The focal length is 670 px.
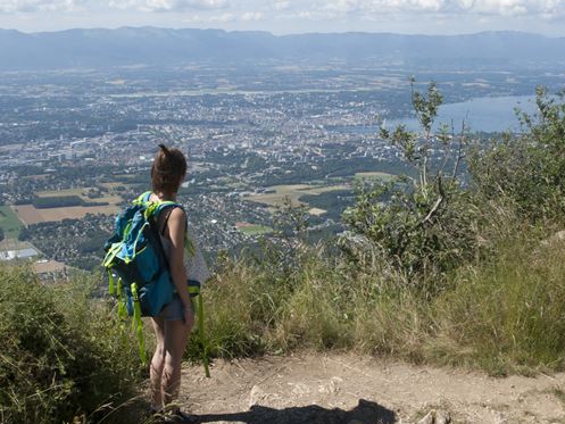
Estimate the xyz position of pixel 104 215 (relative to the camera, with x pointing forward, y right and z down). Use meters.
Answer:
(18.04, -4.83, 0.09)

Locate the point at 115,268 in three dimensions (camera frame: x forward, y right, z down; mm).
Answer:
(3490, -875, 298)

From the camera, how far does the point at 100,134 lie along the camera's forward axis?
33.6 m

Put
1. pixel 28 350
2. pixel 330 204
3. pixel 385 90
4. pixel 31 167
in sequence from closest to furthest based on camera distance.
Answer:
pixel 28 350, pixel 330 204, pixel 31 167, pixel 385 90

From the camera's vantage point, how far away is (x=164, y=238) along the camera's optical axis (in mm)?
3489

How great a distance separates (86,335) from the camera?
344 cm

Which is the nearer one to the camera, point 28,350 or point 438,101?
point 28,350

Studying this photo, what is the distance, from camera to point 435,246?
5.39 meters

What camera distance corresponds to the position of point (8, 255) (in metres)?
4.00

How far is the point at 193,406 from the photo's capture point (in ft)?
13.1

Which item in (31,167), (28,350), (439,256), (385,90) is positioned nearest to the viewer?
(28,350)

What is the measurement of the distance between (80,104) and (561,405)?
141 ft

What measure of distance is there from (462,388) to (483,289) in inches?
32.8

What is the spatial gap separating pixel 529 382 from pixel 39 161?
2775cm

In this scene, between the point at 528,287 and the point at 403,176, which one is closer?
the point at 528,287

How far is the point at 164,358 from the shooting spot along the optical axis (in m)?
3.66

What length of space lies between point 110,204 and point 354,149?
30.0ft

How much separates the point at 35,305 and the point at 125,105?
133 ft

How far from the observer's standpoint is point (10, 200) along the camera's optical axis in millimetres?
21658

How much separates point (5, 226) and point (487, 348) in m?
15.0

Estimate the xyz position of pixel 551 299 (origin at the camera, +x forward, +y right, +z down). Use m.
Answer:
(4.36, 1.77, 0.58)

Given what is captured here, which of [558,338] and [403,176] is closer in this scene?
[558,338]

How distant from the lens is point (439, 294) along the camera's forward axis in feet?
16.0
